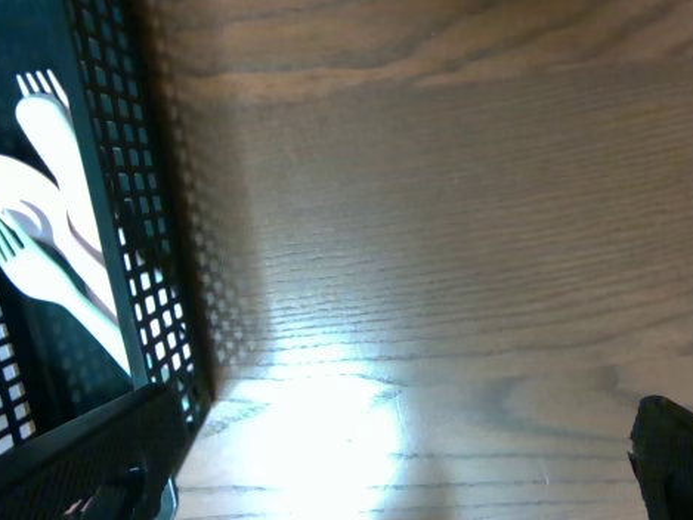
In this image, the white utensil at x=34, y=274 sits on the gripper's left.
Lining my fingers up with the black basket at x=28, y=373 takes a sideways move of 23 centimeters left.
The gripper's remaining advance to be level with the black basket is 16 centimeters.
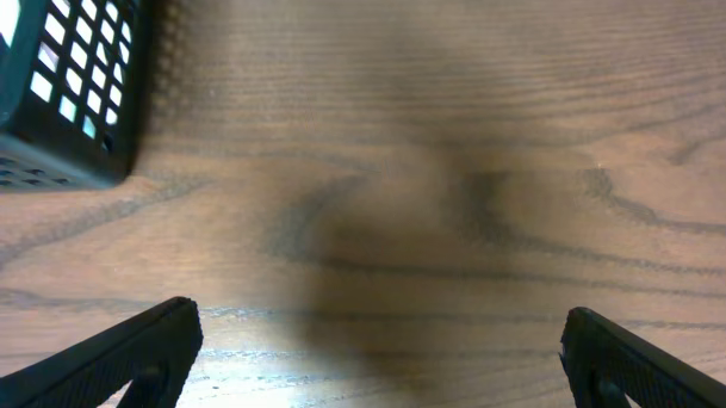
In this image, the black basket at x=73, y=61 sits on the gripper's left.
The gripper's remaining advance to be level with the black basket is 9 centimeters.
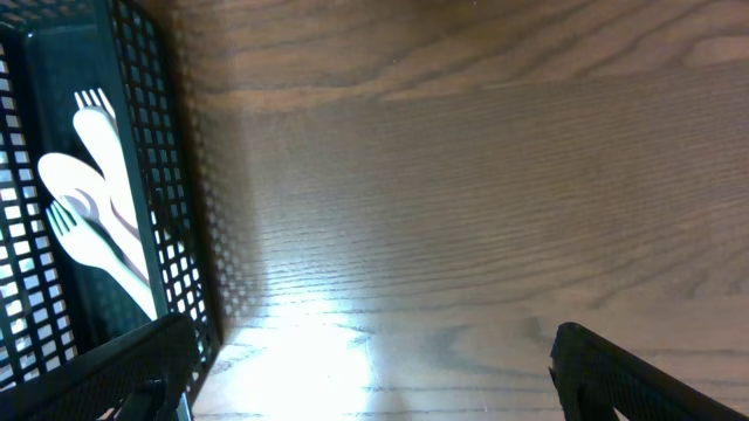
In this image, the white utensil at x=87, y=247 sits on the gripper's left.
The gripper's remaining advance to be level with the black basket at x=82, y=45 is 22 centimeters.
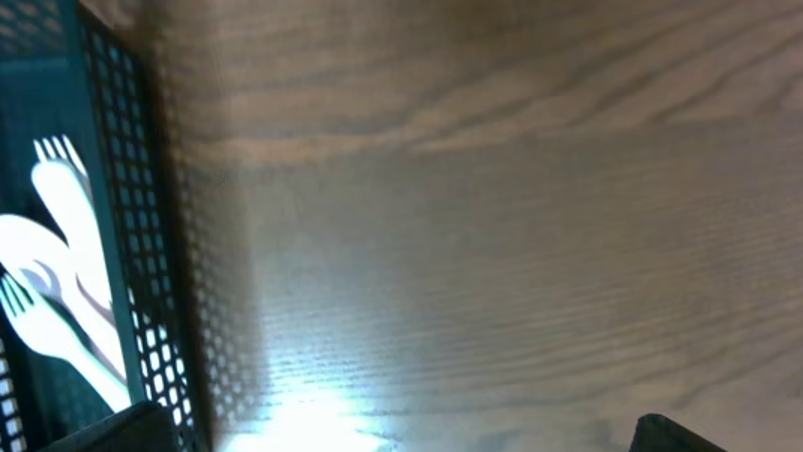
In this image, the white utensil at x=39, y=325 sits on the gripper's left.
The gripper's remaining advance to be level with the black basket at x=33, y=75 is 23 centimeters.
